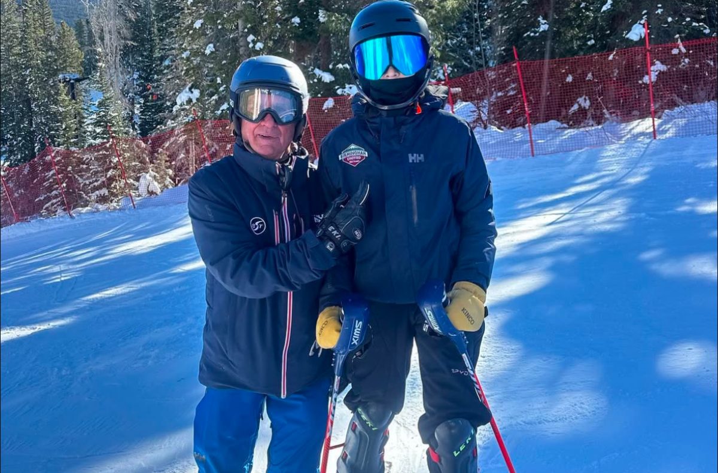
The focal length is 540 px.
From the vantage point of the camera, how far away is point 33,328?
4.95 metres

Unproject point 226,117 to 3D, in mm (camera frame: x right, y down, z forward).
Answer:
(-3565, -3203, 14516)

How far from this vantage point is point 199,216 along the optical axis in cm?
189

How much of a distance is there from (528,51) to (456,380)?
15.0 m

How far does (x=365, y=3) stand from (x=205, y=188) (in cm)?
1172

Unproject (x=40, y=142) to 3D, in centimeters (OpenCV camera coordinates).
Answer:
(-955, -284, 1620)

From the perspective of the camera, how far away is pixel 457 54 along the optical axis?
23562 millimetres

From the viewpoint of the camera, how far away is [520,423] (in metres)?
2.56

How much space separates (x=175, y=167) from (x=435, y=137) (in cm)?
1517

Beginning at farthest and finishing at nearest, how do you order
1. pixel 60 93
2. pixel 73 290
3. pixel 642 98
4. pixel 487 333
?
pixel 60 93, pixel 642 98, pixel 73 290, pixel 487 333

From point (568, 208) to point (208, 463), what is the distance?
5287 millimetres

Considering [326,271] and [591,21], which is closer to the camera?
[326,271]

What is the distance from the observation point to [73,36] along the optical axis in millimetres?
8273

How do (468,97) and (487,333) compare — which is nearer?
(487,333)

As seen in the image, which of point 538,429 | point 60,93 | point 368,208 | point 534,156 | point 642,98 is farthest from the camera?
point 60,93

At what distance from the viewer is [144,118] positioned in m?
19.4

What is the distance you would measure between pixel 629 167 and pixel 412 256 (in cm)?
697

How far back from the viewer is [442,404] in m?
1.85

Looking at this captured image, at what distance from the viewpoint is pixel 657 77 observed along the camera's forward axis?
1284 centimetres

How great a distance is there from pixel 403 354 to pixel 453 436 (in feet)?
1.06

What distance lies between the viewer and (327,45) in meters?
14.0

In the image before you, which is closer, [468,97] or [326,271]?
[326,271]

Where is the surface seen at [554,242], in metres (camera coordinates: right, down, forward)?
(1.84, 0.06, 5.07)
